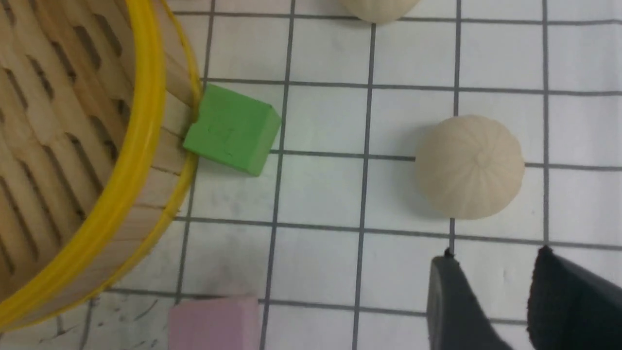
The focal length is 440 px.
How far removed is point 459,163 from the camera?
206 millimetres

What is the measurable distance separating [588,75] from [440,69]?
0.262ft

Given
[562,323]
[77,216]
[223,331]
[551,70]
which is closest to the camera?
[562,323]

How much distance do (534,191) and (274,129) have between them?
145 millimetres

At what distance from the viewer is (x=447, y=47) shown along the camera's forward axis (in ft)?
0.830

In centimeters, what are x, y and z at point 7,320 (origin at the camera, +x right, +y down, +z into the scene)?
(-12.9, 5.7, 18.2)

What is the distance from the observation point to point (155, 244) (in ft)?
0.806

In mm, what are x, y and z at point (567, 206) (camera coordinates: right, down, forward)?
(131, 13, 235)

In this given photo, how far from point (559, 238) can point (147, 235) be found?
0.216 m

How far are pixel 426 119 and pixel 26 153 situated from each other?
0.706 ft

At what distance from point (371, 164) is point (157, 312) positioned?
0.143 m

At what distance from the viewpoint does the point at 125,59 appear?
0.233 m

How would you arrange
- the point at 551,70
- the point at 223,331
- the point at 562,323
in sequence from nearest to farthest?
the point at 562,323
the point at 223,331
the point at 551,70

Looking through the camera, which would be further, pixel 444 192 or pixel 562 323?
pixel 444 192

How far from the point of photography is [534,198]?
23.7cm

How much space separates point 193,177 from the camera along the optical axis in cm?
25.2

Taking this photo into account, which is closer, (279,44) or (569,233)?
(569,233)

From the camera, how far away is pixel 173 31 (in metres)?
0.239

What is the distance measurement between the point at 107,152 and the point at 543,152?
231 mm

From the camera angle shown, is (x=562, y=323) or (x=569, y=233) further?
(x=569, y=233)

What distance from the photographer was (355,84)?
0.254 meters

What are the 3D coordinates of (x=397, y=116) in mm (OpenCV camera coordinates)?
(43, -38, 249)

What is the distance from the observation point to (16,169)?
9.07 inches
